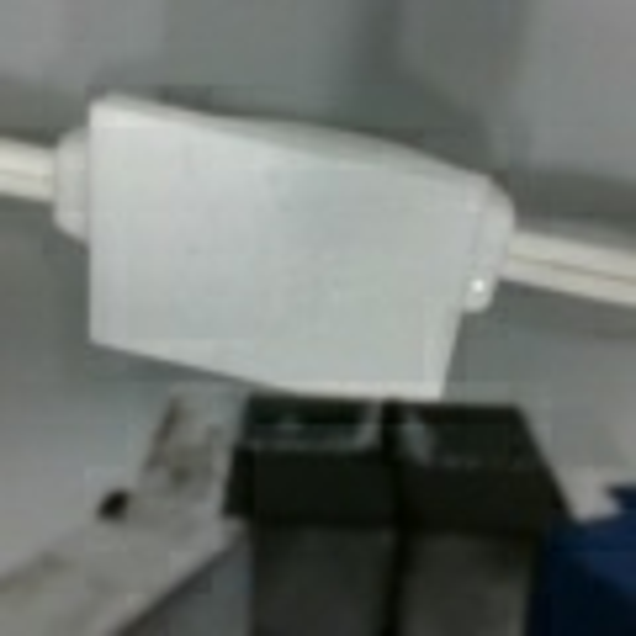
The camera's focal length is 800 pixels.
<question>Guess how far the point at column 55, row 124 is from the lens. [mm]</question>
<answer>The camera is 107 mm from the point at column 55, row 124.</answer>
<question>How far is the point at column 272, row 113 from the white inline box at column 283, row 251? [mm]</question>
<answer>~26 mm</answer>
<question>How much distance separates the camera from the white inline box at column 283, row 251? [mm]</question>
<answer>90 mm from the camera.</answer>
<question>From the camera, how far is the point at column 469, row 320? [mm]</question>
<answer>About 124 mm.</answer>
